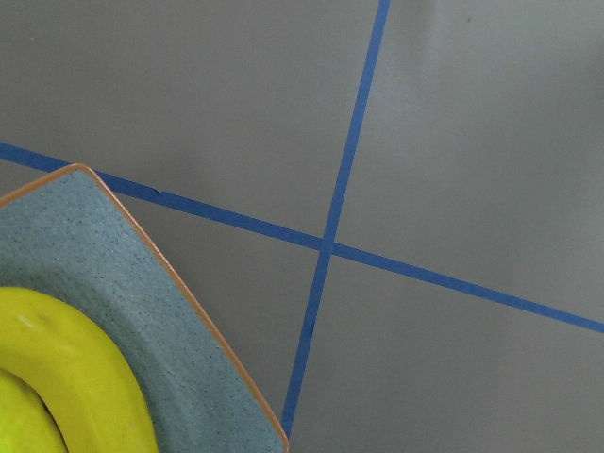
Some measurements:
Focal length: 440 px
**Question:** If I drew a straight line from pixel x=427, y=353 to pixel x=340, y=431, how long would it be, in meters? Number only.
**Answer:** 0.100

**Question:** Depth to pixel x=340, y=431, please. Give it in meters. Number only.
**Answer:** 0.348

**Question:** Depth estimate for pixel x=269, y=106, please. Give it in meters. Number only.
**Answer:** 0.337

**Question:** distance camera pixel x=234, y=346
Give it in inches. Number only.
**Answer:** 12.6

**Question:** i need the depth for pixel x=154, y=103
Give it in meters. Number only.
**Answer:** 0.306

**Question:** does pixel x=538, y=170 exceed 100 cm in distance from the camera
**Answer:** No.

